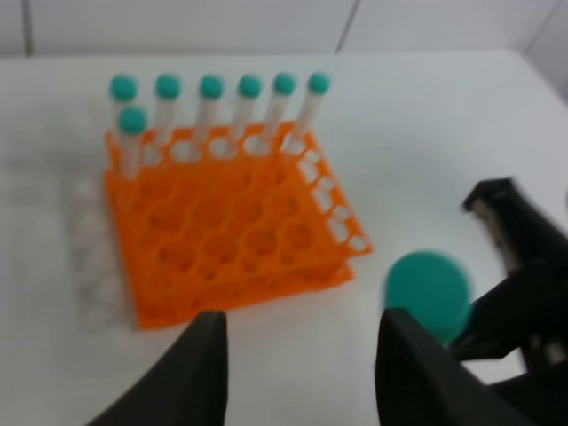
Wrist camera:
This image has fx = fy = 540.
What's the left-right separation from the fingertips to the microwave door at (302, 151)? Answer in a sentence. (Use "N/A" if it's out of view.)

N/A

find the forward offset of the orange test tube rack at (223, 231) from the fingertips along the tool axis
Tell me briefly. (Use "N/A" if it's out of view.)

About 29.6 cm.

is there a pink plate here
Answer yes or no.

no

